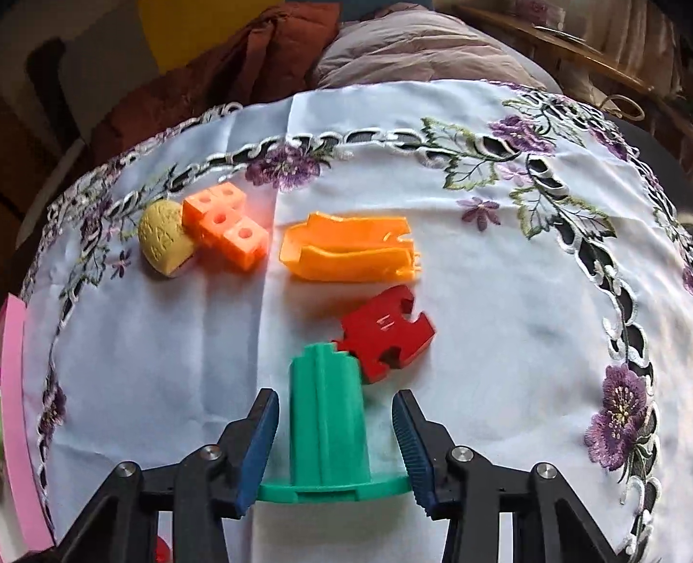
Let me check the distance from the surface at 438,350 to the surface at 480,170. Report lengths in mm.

Around 138 millimeters, point to point.

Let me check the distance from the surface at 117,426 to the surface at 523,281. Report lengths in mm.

Around 253 millimeters, point to point.

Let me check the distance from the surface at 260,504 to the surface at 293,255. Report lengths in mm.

Around 123 millimeters, point to point.

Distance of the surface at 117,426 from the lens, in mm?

Somewhere near 123 millimeters.

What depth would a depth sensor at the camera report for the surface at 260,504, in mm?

About 101 millimeters from the camera.

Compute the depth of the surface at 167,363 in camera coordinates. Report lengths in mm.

Its depth is about 142 millimeters.

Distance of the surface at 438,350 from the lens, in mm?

Depth: 133 millimeters.

